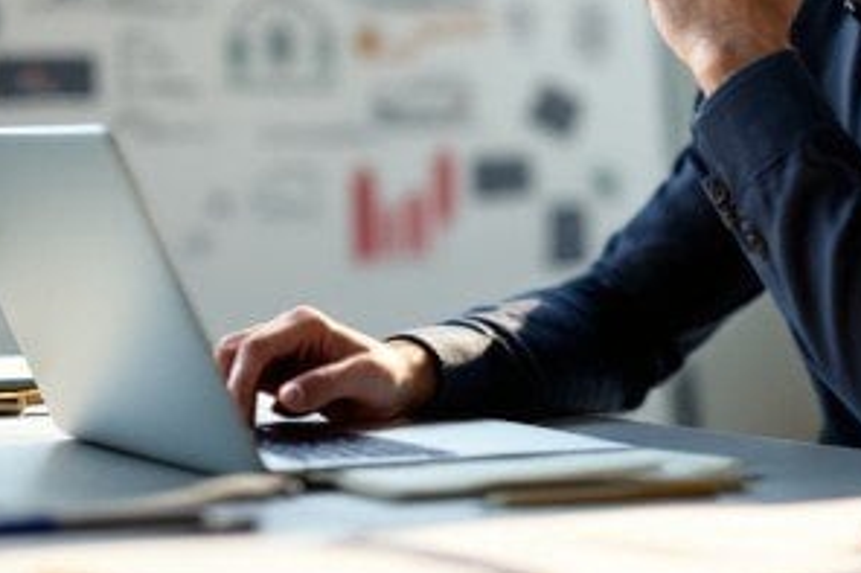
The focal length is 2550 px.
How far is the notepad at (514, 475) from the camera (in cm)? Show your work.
Edge pixels: (338, 491), (741, 467)
Physical size: about 22.4 cm
Size in pixels = sqrt((741 - 338)^2 + (491 - 467)^2) = 404 px
Distance = focal length * physical size / size in pixels = 2550 * 22.4 / 404 = 141.4 cm
